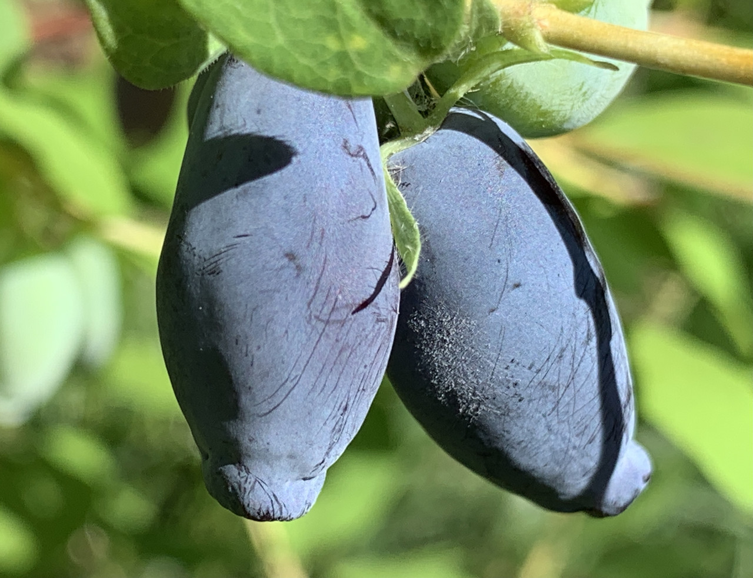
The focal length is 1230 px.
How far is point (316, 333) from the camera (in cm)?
5.8
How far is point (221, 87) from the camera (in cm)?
6.0
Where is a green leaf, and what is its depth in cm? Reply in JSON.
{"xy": [400, 215], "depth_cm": 6.2}
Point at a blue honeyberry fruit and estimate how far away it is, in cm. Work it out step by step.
Position in the image: (277, 284)
Endpoints: (269, 518), (277, 81)
Size in pixels = sqrt((277 - 269)^2 + (518 - 81)^2) = 437 px
Physical size ≈ 2.1 cm
Depth = focal length * physical size / size in pixels = 1230 * 2.1 / 437 = 5.9 cm
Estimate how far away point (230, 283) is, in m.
0.057
